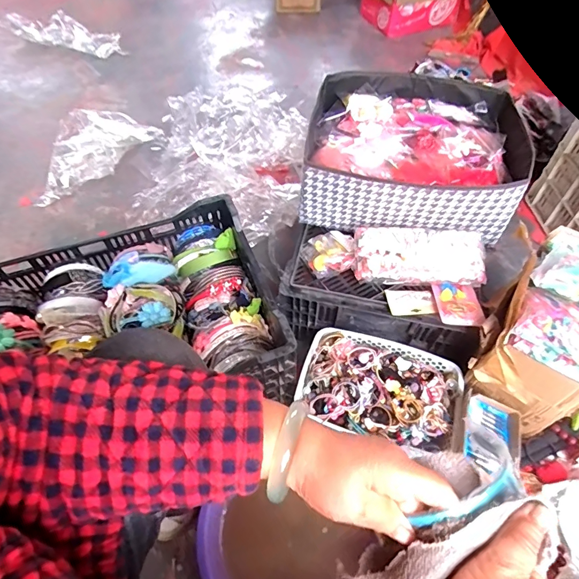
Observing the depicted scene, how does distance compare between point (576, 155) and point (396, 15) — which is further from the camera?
point (396, 15)

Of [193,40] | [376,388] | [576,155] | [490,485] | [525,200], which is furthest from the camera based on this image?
[193,40]

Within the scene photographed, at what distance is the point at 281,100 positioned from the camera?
4.648ft

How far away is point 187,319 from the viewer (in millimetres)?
793

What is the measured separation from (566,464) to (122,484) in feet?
2.618

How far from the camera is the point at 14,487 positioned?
25.7 cm

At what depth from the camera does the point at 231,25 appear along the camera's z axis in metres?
1.840

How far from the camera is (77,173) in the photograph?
1.123 metres

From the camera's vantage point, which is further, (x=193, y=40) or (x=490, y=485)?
(x=193, y=40)

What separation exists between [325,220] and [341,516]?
63.5 cm

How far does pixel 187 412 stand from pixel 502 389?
23.34 inches

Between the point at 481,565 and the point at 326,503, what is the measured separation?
101 mm

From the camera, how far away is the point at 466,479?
287 mm

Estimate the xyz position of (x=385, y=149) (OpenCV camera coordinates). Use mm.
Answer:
(176, -259, 726)

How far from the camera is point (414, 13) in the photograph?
1.757 m

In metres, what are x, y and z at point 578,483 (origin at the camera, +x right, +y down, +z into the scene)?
(0.491, 0.329, 0.667)

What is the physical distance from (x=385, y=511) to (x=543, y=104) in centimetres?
154.7

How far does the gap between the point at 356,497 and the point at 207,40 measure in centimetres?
206.4

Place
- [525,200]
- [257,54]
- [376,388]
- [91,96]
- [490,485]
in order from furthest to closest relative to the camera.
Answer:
[257,54]
[91,96]
[525,200]
[376,388]
[490,485]

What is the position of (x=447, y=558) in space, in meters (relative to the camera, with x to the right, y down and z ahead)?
(0.103, 0.176, 0.256)

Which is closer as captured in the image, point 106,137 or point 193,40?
point 106,137

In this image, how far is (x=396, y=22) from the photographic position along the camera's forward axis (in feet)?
5.871

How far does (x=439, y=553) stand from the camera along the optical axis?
25.7cm
